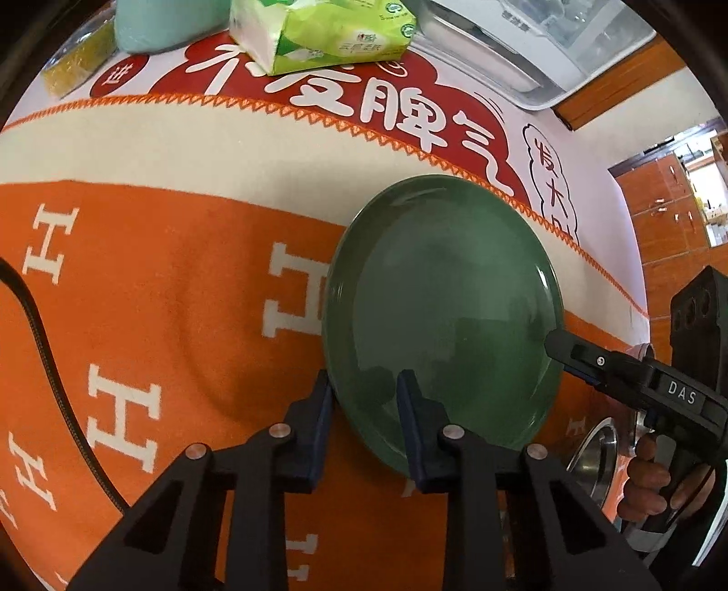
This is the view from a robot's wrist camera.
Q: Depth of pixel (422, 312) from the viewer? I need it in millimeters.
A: 142
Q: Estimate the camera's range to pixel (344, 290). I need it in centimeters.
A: 12
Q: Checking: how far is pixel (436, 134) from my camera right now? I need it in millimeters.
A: 179
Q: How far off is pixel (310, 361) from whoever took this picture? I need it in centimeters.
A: 13
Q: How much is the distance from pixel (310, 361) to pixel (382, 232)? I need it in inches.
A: 3
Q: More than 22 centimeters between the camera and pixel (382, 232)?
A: no
